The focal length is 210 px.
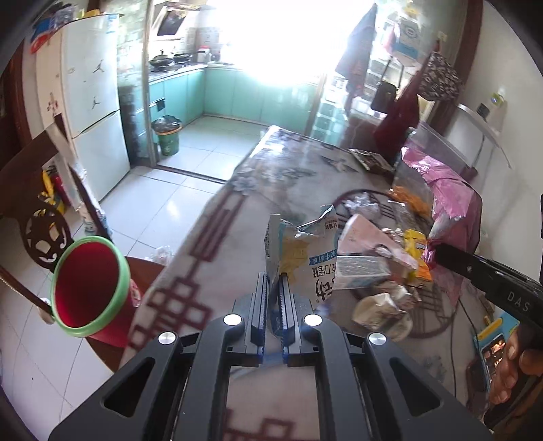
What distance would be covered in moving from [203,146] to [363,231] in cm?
201.4

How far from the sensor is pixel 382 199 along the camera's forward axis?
547 millimetres

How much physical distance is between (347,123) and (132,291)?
1301 mm

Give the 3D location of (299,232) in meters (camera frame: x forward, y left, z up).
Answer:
(0.130, -0.017, -0.003)

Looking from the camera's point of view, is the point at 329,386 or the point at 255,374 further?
the point at 255,374

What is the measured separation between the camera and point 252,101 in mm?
2310

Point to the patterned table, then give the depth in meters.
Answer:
(238, 204), 0.422 meters

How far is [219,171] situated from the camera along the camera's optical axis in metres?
1.708

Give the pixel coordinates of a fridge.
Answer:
[92,102]

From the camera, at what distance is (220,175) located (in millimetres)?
1667

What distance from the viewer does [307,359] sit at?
6.5cm

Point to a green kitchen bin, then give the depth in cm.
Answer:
(168, 136), 161.4 cm

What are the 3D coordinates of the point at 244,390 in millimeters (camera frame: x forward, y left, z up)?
(206, 36, -209)

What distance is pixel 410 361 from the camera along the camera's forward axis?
0.047 metres

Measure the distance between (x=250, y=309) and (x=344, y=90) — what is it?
122.2 centimetres

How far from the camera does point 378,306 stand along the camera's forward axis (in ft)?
0.914

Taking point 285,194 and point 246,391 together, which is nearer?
point 246,391

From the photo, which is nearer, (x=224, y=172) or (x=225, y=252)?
(x=225, y=252)

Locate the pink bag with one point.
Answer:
(451,200)

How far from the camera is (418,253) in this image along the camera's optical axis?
0.370 meters

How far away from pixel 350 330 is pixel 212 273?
9.33 inches
